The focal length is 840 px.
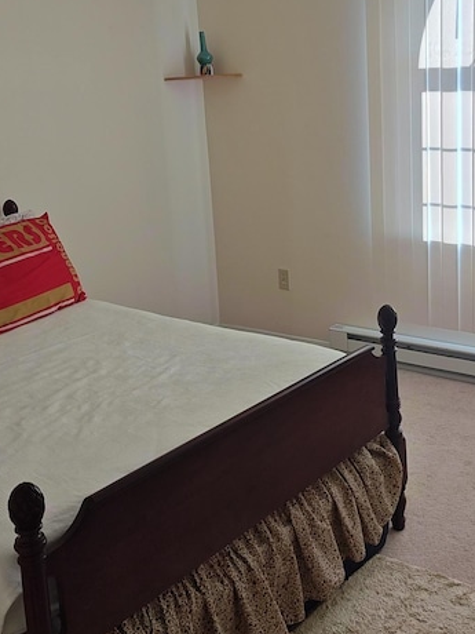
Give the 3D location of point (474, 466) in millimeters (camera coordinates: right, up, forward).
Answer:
(904, -569, 3171)

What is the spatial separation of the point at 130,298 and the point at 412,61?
1.86 m

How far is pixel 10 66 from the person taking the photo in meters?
3.72

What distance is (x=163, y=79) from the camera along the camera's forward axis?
4418 millimetres

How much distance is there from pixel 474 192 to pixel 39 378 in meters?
2.13

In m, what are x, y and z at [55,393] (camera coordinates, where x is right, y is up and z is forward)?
(-0.54, -0.23, 2.56)

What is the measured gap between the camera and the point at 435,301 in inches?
158

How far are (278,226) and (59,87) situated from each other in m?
1.33

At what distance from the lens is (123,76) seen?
4217 mm

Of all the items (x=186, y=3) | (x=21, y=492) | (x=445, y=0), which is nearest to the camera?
(x=21, y=492)

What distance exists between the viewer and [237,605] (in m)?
2.13

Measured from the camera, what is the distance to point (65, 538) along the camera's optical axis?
1732 millimetres

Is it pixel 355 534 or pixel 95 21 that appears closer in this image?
pixel 355 534

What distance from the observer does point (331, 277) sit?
4.39 m

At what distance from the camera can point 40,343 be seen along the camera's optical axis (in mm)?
3062

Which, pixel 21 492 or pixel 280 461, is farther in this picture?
pixel 280 461

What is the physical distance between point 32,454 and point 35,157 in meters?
2.06

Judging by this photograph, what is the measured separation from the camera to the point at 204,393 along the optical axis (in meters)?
2.45

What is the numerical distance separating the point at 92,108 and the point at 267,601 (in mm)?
2703

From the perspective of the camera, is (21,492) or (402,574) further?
(402,574)

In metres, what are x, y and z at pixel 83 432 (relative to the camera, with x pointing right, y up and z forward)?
(-0.41, -0.30, 2.27)

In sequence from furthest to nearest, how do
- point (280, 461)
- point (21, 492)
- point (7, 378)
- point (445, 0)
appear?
point (445, 0)
point (7, 378)
point (280, 461)
point (21, 492)

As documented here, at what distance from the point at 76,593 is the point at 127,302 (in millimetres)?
2759
